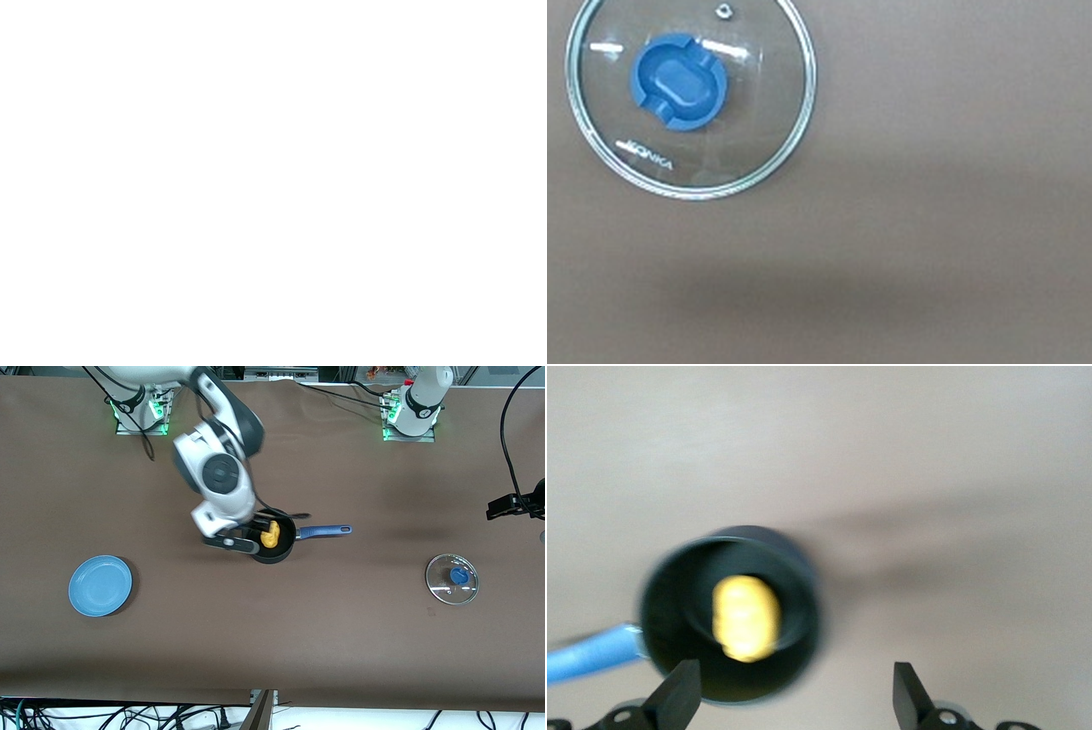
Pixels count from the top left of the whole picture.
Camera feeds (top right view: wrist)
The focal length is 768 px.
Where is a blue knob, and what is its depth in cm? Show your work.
Location: (691, 72)
Endpoints: (640, 52), (719, 112)
Span in pixels = √((719 − 640)² + (112 − 52)²) = 99 px
True span ≈ 6.2 cm
Depth = focal length × true span / span in pixels = 768 × 6.2 / 99 = 48.1 cm
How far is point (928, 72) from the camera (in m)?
0.532
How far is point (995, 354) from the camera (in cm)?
58.2
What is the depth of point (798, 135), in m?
0.539
